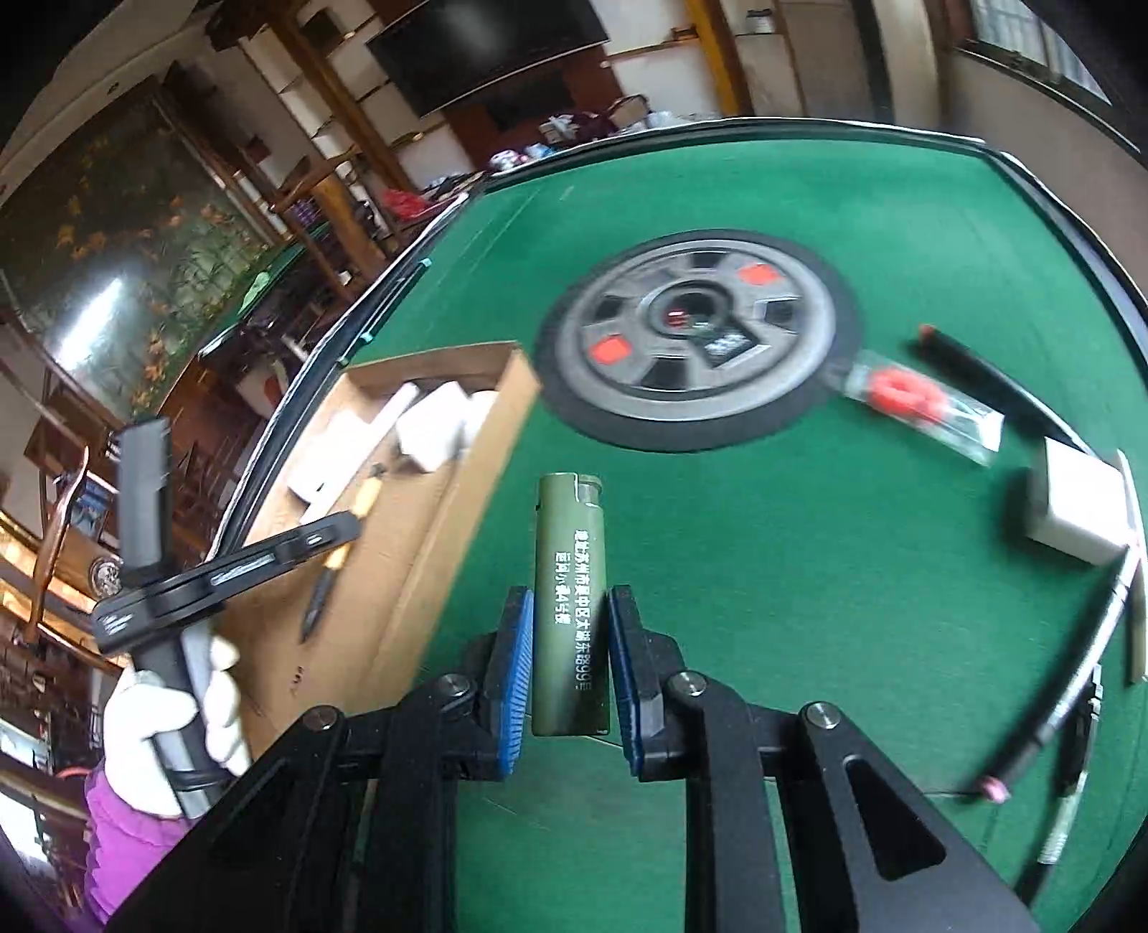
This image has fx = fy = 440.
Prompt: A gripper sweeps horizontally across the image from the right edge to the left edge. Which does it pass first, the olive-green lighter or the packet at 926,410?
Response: the packet

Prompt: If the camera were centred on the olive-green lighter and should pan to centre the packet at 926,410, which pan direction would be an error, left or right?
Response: left

